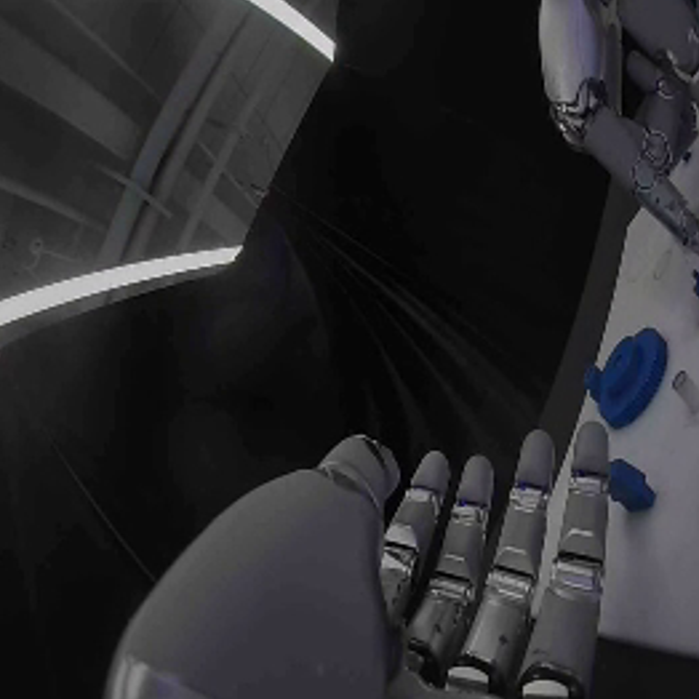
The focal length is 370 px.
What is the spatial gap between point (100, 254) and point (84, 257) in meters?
0.127

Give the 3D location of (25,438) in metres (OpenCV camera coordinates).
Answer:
(-0.641, 0.110, 0.537)

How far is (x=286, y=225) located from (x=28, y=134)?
148.0cm

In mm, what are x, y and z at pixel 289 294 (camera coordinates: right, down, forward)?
(-223, -168, 1375)

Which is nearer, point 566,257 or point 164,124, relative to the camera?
point 566,257

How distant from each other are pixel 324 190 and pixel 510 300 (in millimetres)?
789

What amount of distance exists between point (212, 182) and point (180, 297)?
1.913 m

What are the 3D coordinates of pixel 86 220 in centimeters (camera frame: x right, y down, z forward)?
(-163.1, -74.4, 194.6)

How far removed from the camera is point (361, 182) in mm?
1431

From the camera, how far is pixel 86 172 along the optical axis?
5.892 ft

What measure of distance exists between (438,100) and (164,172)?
1.893 m

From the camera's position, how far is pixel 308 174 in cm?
148.4

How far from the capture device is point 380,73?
1.441 m

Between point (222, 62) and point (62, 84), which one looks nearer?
point (62, 84)

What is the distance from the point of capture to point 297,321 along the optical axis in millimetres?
1324

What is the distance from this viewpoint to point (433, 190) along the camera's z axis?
1372 mm

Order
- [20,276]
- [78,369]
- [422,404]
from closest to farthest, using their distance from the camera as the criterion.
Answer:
[78,369]
[422,404]
[20,276]

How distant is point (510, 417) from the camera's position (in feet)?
3.941

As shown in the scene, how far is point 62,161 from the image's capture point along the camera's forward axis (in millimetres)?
1624

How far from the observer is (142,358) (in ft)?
2.951

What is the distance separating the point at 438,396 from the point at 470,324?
252 millimetres

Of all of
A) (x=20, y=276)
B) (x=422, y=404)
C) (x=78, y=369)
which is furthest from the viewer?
(x=20, y=276)

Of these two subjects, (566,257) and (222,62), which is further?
(222,62)
